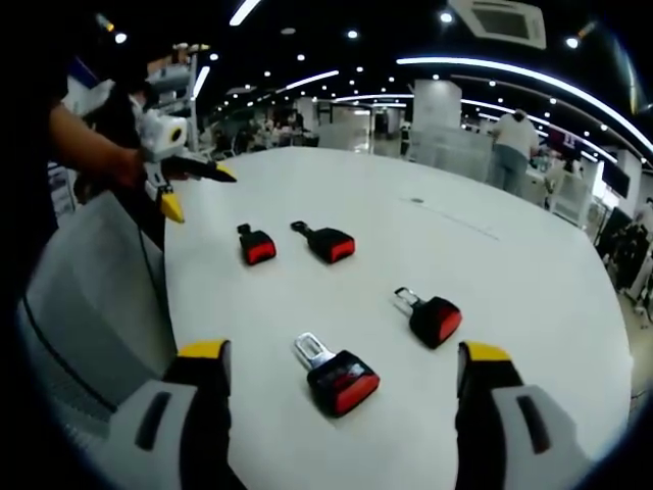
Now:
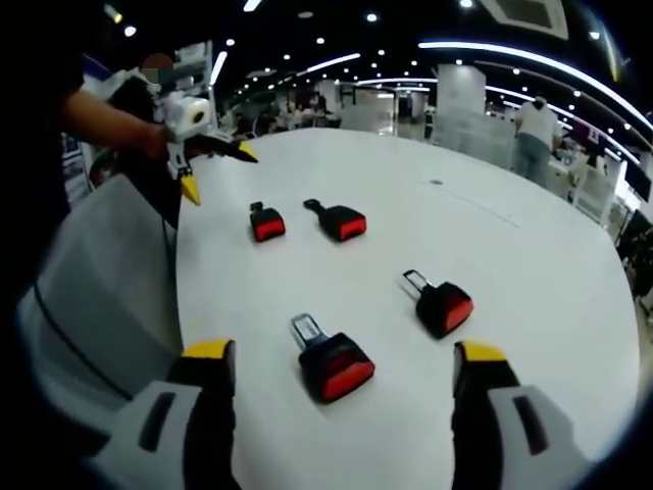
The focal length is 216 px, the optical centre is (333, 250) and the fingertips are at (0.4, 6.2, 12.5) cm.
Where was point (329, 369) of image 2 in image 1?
[338, 385]
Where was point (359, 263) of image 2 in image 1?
[351, 284]
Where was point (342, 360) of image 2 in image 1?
[349, 376]
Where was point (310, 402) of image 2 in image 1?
[322, 417]
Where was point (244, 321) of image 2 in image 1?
[245, 343]
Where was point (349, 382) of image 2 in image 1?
[357, 395]
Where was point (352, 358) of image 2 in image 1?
[358, 373]
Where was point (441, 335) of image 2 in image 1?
[434, 345]
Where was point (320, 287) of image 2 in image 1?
[317, 308]
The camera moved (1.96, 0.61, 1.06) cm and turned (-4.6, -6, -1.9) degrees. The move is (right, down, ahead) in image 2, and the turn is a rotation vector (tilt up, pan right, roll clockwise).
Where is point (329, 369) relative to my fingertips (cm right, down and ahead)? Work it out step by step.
Match in image 1: (338, 385)
Lens distortion: noticeable, but triangulation still works here
Without the rotation = (338, 385) rotated by (4.6, 6, 1.9) degrees = (356, 363)
Shift in x = 356 − 329 = 27 px
Pixels from centre = 356 − 333 = 23 px
Depth = (focal length × move right − pixels from centre × move ahead) ÷ shift = (216 × 1.96 − 23 × 1.06) ÷ 27 = (423.36 − 24.38) ÷ 27 = 398.98 ÷ 27 = 14.8 cm
Right of the camera ≈ -0.3 cm
Down from the camera ≈ 9.1 cm
From the fingertips = (right, down, depth) − fingertips = (-0.3, 9.1, 14.8) − (0.4, 6.2, 12.5) = (-0.7, 2.9, 2.3) cm
Between the fingers? no
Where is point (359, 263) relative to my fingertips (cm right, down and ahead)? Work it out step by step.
Match in image 1: (351, 284)
Lens distortion: small
Without the rotation = (351, 284) rotated by (4.6, 6, 1.9) degrees = (373, 268)
Shift in x = 373 − 359 = 14 px
Pixels from centre = 373 − 333 = 40 px
Depth = (focal length × move right − pixels from centre × move ahead) ÷ shift = (216 × 1.96 − 40 × 1.06) ÷ 14 = (423.36 − 42.4) ÷ 14 = 380.96 ÷ 14 = 27.2 cm
Right of the camera = (x − centre x) × depth ÷ focal length = (359 − 333) × 27.2 ÷ 216 = 3.3 cm
Down from the camera = (y − centre y) × depth ÷ focal length = (263 − 250) × 27.2 ÷ 216 = 1.6 cm
From the fingertips = (right, down, depth) − fingertips = (3.3, 1.6, 27.2) − (0.4, 6.2, 12.5) = (2.9, -4.6, 14.7) cm
Between the fingers? no
